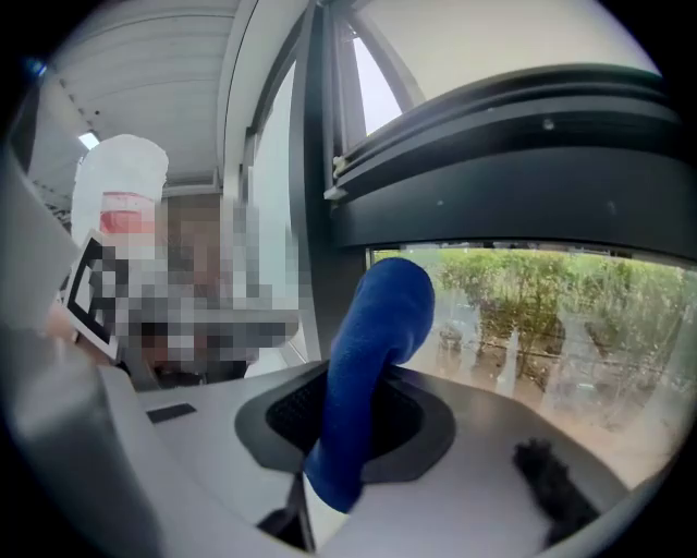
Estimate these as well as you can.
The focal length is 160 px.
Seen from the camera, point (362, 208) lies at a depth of 7.9 inches.
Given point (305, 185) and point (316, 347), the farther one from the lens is point (316, 347).
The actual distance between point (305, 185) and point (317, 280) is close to 5.8 inches.
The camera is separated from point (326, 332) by 10.8 inches.
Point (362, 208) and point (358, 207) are 0.3 inches apart.
